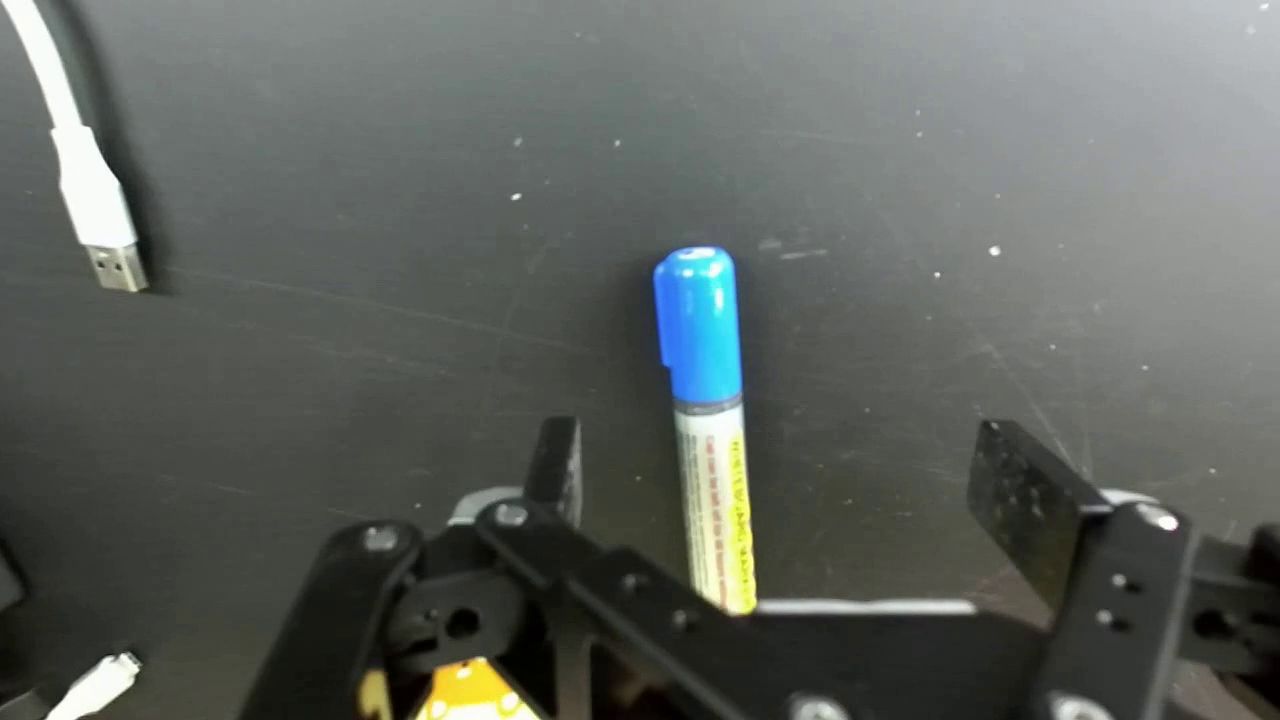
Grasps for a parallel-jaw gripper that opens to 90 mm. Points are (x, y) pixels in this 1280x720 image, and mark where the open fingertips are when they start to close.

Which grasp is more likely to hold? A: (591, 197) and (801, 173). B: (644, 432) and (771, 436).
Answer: B

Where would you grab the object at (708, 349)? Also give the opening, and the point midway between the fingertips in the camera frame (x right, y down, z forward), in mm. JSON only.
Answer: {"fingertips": [[636, 434], [782, 421]], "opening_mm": 40, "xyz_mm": [18, 18, 201]}

